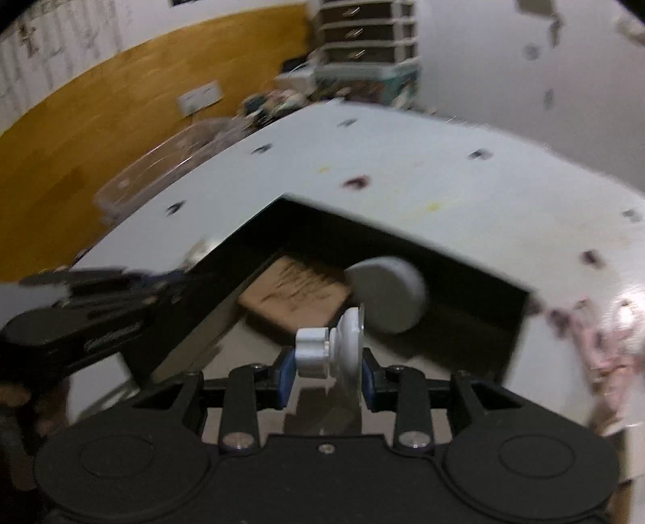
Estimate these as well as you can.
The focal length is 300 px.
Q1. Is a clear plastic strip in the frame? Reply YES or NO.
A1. NO

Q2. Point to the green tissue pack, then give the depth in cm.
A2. green tissue pack not found

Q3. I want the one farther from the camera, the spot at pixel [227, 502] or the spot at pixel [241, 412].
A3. the spot at pixel [241, 412]

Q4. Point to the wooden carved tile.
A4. [296, 292]

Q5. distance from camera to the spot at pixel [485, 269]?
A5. 15.2 cm

